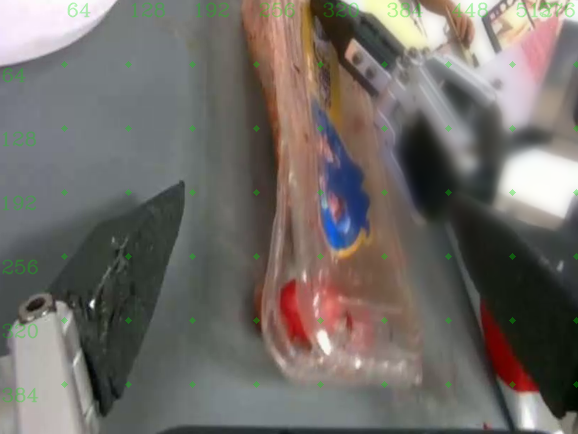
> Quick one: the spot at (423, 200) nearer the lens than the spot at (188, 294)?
nope
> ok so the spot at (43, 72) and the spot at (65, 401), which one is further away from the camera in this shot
the spot at (43, 72)
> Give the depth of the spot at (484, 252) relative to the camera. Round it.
about 0.11 m
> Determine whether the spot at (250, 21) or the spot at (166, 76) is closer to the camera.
the spot at (166, 76)
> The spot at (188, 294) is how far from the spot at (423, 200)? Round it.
about 0.13 m
